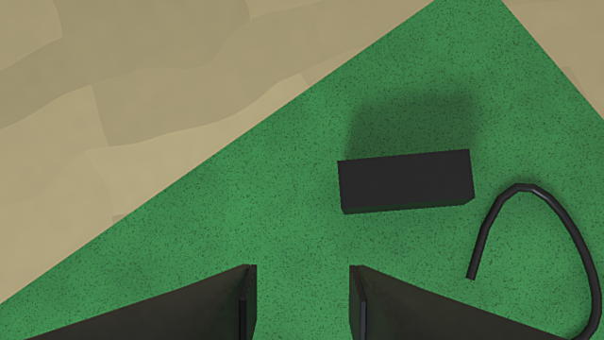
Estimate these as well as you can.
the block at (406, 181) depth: 37.5 cm
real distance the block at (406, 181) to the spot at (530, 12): 17.9 cm
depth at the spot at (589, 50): 42.2 cm
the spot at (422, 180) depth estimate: 37.4 cm
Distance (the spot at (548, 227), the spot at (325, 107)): 18.9 cm
